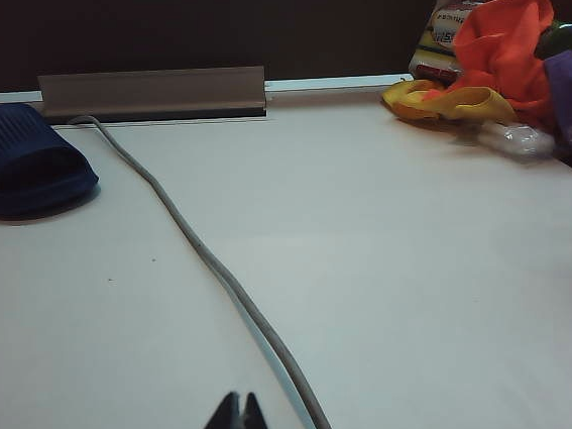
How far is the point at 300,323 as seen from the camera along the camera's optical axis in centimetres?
31.5

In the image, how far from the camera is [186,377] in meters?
0.278

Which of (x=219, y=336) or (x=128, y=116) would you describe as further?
(x=128, y=116)

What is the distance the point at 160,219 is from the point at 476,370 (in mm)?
303

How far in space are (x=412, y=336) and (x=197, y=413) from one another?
144 mm

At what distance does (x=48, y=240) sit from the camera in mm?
418

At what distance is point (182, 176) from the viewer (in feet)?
1.742

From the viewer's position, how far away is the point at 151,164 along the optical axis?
0.564 m

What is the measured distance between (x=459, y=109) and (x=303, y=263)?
32.6 centimetres

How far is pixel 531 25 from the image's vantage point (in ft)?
1.923

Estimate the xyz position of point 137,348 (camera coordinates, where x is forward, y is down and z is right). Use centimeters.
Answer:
(30.0, 8.8, -9.7)

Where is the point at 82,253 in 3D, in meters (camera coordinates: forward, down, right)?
(0.398, 0.034, -0.177)

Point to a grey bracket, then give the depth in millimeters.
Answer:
(153, 91), 771 millimeters

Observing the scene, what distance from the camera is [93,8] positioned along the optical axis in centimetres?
73.4

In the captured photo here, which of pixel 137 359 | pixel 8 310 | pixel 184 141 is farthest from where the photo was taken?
pixel 184 141

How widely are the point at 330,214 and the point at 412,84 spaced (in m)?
0.359

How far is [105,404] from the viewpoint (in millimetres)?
263

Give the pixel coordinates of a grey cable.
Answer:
(219,273)

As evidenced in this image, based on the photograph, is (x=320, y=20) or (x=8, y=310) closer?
(x=8, y=310)
